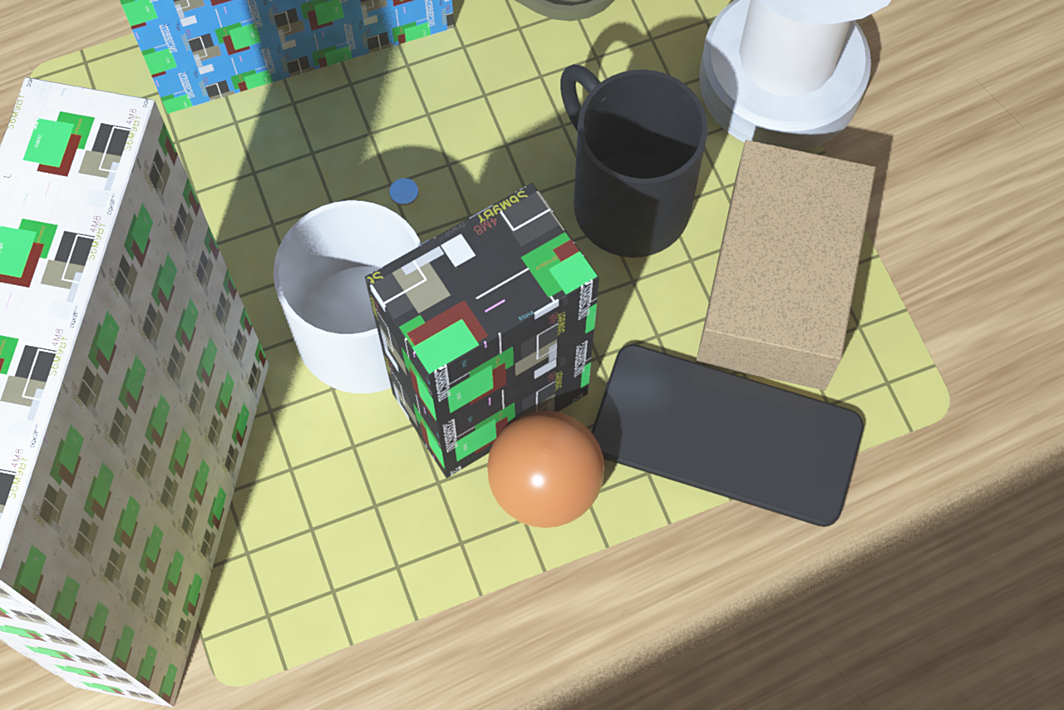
Query: Judge whether the mug at column 638, row 145 lies more than 2000 mm away from the camera. Return a boolean.
Result: false
Query: Judge whether the box at column 112, row 392 lies more than 1400 mm away from the camera. Return a boolean.
Result: false
Query: Judge whether the surface at column 528, row 70 lies more than 700 mm away from the camera. Return a boolean.
Result: true
Query: Judge whether the surface at column 45, row 676 lies more than 600 mm away from the camera. Return a boolean.
Result: true
Query: Judge whether the coin at column 403, row 191 lies more than 600 mm away from the camera. Return a boolean.
Result: true
Query: Judge whether the surface at column 983, row 592 lies more than 2000 mm away from the camera. Return a boolean.
Result: false
Query: Need to know the nearer one: the surface at column 465, row 254 or the surface at column 624, row 391.
Result: the surface at column 465, row 254
